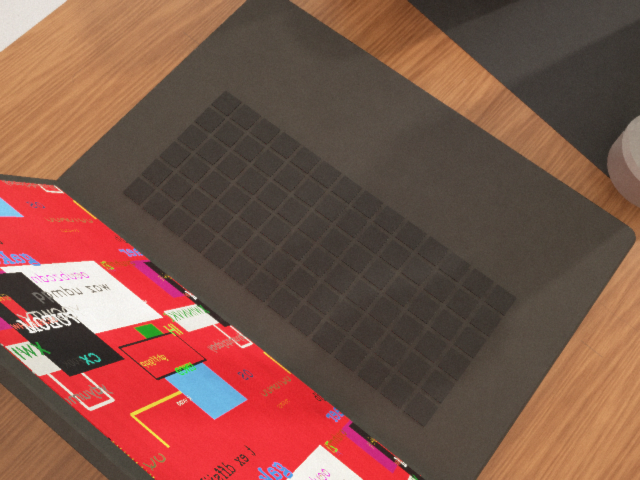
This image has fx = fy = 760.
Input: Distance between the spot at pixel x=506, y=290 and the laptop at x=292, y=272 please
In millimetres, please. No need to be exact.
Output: Somewhere around 148 mm.
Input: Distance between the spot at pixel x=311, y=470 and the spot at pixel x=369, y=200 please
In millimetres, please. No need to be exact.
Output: Somewhere around 221 mm.
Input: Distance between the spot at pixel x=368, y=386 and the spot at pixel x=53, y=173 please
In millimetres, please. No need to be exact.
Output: Somewhere around 276 mm.
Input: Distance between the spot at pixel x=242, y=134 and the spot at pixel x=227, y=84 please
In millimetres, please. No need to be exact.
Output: Somewhere around 46 mm.
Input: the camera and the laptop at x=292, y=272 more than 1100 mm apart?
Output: no
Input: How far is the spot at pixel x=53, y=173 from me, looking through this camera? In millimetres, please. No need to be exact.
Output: I'd estimate 554 mm.
